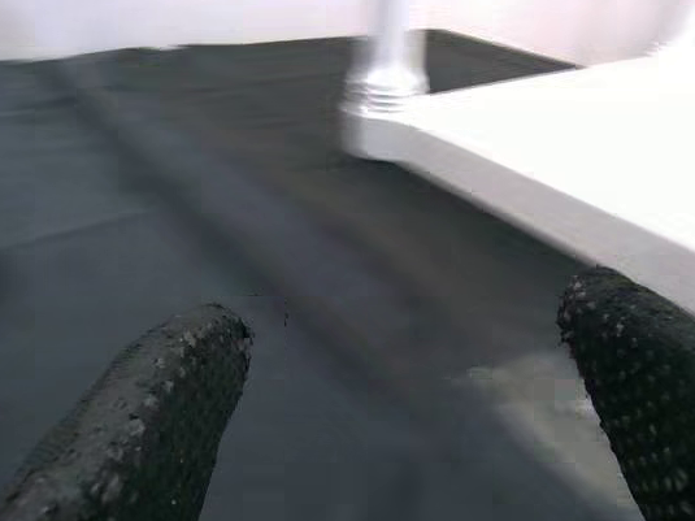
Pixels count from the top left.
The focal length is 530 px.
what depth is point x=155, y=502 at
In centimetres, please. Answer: 6.5 centimetres
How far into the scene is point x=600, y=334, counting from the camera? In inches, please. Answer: 3.3 inches
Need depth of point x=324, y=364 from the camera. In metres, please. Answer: 0.256 metres
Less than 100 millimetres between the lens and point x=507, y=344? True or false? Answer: false
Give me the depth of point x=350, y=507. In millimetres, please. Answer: 196 millimetres
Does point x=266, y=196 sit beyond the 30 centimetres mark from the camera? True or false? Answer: true
